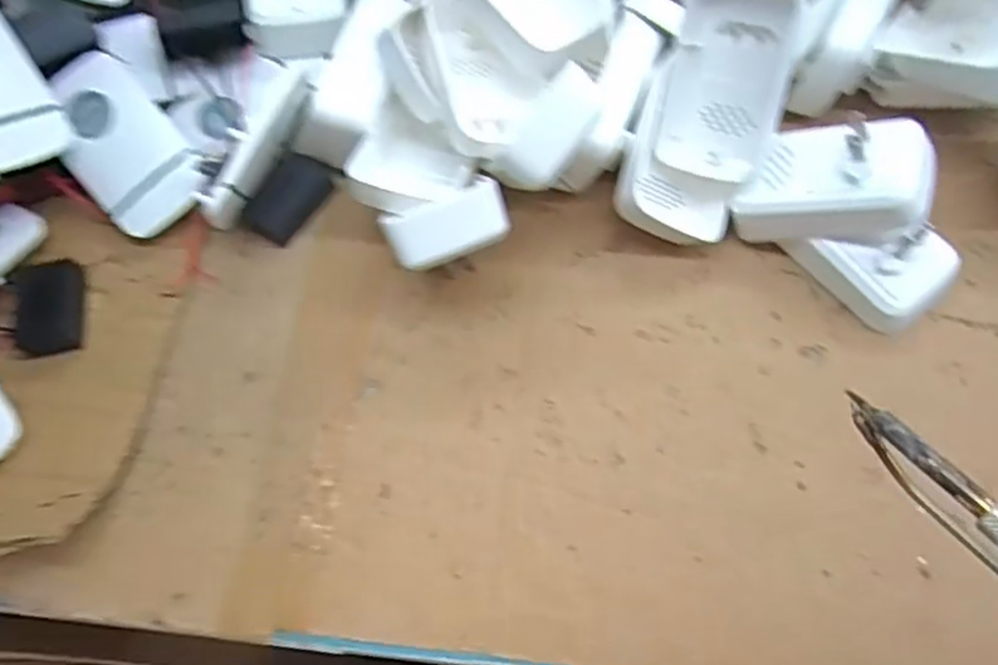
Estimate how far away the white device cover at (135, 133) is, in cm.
41.3
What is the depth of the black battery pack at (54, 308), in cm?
40.1
